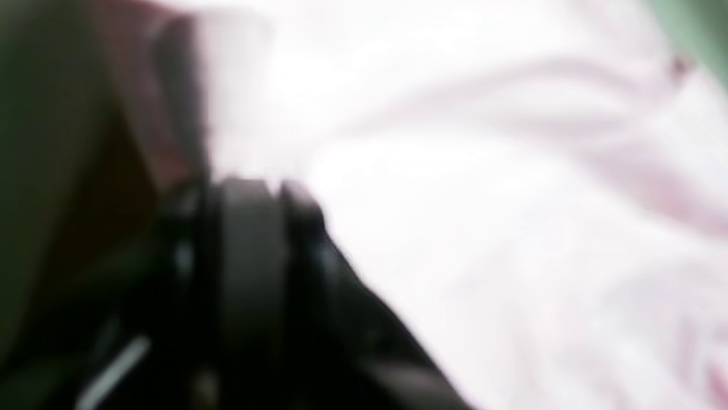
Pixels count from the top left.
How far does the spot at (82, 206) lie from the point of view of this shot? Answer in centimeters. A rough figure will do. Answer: About 24 centimeters from the camera.
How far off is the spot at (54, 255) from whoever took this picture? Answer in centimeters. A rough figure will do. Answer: I'd say 23 centimeters.
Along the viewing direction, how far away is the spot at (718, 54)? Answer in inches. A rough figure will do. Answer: The spot at (718, 54) sits about 24 inches away.
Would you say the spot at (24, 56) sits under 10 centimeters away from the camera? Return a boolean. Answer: False
